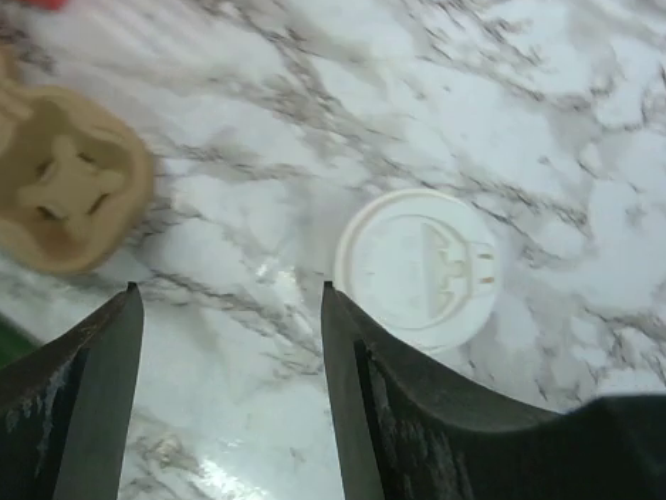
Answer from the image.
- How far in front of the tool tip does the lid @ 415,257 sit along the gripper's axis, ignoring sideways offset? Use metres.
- Estimated 0.092 m.
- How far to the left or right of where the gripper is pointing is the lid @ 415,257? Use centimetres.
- Should be 9.0 cm right.
